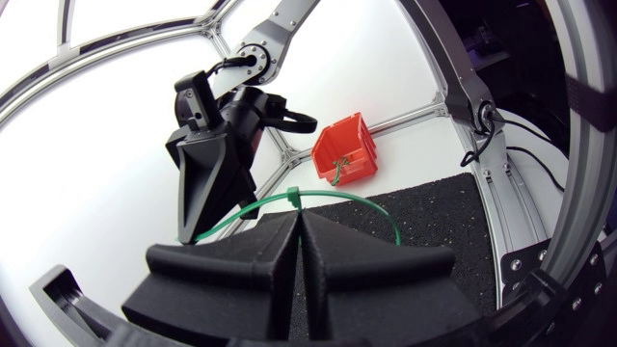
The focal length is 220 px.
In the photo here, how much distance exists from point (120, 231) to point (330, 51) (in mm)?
877

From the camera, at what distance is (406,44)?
57.9 cm

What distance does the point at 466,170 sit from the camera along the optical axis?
35.2 cm

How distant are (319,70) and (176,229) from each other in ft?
2.38

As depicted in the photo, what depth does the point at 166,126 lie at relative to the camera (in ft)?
2.04

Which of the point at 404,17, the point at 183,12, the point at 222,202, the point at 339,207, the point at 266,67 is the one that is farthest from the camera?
the point at 183,12

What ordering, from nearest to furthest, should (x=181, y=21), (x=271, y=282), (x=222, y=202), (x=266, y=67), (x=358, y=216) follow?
(x=271, y=282), (x=222, y=202), (x=266, y=67), (x=358, y=216), (x=181, y=21)

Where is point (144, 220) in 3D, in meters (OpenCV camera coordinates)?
(-0.442, 0.179, 0.489)

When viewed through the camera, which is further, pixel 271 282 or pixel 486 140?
pixel 486 140

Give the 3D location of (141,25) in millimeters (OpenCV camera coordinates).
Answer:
(-541, -450, 497)

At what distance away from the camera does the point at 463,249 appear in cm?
21.7

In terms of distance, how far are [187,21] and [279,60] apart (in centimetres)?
85.5

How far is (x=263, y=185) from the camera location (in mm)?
876

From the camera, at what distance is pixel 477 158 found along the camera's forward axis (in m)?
0.29

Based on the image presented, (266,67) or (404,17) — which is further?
(404,17)

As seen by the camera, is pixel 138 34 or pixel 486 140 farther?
pixel 138 34

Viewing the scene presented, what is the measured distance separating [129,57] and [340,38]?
75.0cm

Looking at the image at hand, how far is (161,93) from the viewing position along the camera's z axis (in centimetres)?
62.5

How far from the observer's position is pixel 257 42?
215 millimetres

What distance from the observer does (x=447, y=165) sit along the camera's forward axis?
15.91 inches

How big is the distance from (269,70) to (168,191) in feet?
1.79

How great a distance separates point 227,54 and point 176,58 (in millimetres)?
233

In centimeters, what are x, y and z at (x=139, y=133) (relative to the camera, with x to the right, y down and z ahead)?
(-49.2, -7.3, 53.9)
